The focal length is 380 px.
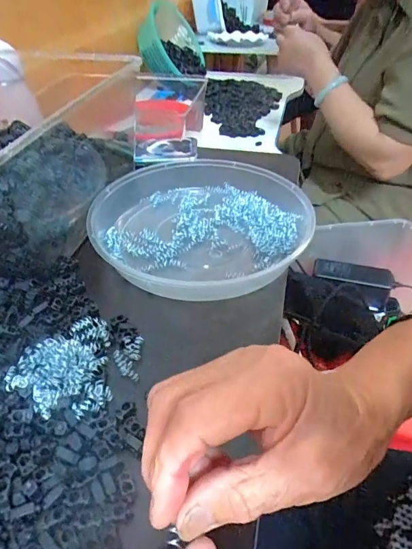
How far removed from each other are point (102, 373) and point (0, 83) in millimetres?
471

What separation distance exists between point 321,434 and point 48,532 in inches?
6.60

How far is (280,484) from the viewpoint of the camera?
152 mm

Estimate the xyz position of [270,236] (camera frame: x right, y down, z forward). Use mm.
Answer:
(71, -42, 415)

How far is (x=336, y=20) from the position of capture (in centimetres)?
162.6

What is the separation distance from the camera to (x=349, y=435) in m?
0.162

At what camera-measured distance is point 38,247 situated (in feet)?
1.149

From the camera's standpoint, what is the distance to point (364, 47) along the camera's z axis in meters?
1.017

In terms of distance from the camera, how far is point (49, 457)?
0.244m

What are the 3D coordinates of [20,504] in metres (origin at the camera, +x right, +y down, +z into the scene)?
(-0.109, 0.136, 0.225)

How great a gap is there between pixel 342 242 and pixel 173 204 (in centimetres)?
38.1

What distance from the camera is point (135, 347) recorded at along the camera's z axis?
1.020 feet

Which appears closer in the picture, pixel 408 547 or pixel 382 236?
pixel 408 547

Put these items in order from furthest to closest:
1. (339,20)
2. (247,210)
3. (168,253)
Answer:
(339,20)
(247,210)
(168,253)

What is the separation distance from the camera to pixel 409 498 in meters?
0.297

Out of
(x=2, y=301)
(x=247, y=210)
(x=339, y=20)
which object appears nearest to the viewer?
(x=2, y=301)

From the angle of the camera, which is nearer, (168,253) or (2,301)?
(2,301)

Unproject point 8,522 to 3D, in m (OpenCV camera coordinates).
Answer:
(-0.114, 0.143, 0.220)

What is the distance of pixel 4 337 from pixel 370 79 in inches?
32.74

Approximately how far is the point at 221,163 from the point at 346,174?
47.8 cm

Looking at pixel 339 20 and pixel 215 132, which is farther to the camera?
pixel 339 20

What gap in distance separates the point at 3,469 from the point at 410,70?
869 millimetres

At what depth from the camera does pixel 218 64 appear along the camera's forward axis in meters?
1.731
